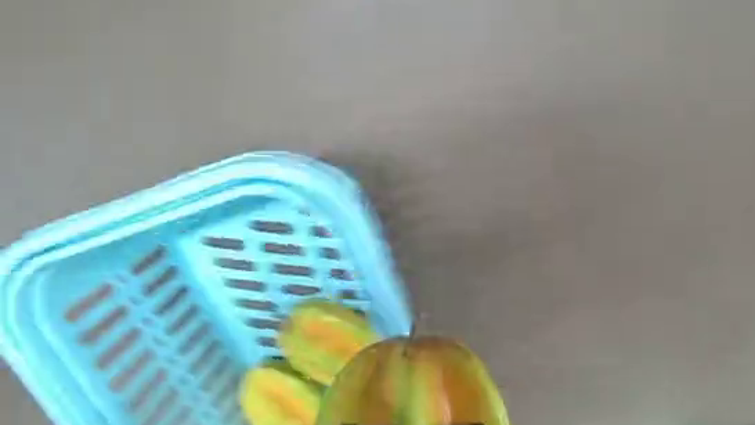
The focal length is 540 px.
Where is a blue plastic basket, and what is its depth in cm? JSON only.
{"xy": [143, 301], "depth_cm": 41.6}
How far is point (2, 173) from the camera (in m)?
0.452
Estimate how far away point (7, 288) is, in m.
0.300
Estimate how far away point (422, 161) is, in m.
0.457
